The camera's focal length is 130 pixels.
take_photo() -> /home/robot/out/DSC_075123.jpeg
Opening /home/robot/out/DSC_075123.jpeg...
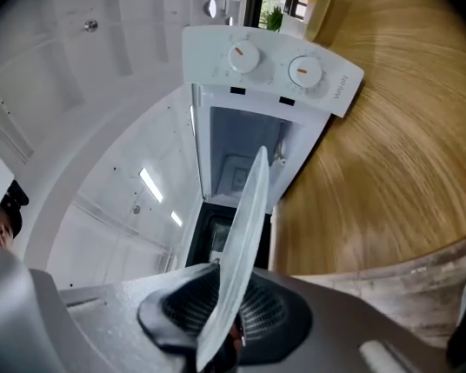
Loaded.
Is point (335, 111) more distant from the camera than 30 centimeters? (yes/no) no
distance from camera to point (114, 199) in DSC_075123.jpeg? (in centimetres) 237.8
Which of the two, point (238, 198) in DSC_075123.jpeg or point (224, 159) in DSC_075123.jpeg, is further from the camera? point (224, 159) in DSC_075123.jpeg
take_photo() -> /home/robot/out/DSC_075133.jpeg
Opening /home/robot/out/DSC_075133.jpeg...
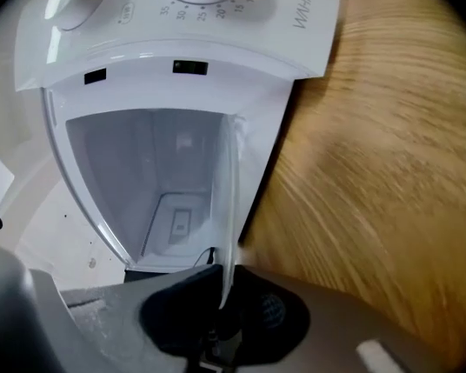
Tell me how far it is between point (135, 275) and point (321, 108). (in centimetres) 40.9
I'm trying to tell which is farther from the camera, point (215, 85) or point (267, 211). point (267, 211)
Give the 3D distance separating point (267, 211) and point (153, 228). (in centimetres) 32.7
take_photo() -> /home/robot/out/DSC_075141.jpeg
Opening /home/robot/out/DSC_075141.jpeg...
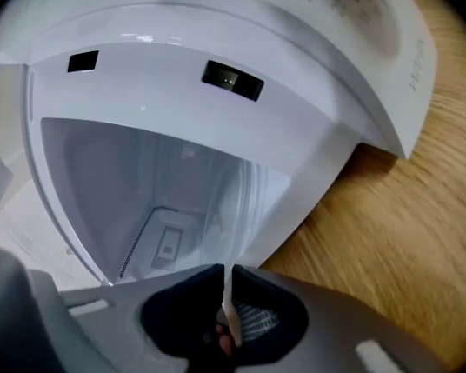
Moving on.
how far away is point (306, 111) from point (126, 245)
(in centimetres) 37.4
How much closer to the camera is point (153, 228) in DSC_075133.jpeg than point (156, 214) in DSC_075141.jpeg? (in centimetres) 5.0
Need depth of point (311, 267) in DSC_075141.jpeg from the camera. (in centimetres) 9.0
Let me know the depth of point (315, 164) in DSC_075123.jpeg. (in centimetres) 26.4
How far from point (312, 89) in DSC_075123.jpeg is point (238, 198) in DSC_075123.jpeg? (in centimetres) 37.0
